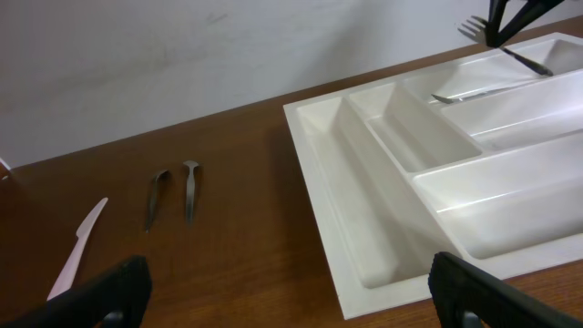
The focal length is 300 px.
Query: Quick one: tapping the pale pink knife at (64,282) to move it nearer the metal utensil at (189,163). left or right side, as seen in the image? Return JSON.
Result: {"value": "left"}
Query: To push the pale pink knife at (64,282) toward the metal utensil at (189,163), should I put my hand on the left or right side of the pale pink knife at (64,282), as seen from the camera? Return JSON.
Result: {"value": "left"}
